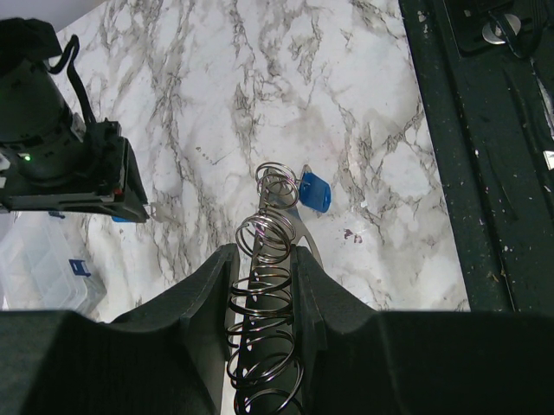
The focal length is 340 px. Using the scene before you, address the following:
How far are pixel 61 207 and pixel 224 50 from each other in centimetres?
30.1

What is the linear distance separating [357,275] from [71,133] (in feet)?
0.880

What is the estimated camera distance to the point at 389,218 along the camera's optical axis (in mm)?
324

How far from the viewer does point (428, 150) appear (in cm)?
32.1

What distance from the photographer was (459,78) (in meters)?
0.323

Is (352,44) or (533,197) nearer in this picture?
(533,197)

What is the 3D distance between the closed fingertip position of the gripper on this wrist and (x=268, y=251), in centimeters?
0.3

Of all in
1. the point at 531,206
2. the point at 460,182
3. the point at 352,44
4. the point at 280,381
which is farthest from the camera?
the point at 352,44

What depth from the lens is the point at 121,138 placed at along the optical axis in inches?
11.99

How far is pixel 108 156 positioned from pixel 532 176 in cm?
36.0

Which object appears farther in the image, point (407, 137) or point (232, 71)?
point (232, 71)

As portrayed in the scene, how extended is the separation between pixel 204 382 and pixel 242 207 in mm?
325

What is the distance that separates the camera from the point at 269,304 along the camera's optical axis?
0.137 metres

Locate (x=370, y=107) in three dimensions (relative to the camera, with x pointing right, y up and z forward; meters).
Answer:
(0.096, 0.109, 0.355)

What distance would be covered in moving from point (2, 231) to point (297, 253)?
69.8 cm

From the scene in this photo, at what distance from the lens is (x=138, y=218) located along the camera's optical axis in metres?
0.359

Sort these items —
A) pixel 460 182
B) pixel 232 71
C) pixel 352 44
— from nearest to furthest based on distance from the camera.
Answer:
pixel 460 182, pixel 352 44, pixel 232 71

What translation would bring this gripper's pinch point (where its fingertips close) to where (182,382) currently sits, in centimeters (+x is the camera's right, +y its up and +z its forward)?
(-1.2, -1.3, -8.6)

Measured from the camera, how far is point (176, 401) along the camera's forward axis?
0.215 feet

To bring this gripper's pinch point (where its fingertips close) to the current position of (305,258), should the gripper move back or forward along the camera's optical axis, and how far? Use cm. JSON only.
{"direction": "back", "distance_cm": 2.3}

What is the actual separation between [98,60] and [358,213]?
55.3cm

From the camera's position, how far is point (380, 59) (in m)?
0.362

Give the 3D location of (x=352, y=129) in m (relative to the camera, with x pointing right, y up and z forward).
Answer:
(0.077, 0.087, 0.359)

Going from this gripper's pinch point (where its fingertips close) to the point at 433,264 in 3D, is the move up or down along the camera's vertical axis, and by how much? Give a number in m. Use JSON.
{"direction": "down", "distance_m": 0.028}

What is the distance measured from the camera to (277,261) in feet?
0.480

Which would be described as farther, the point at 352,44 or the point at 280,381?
the point at 352,44

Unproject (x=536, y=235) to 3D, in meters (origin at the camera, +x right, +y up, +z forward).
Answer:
(0.208, -0.019, 0.272)
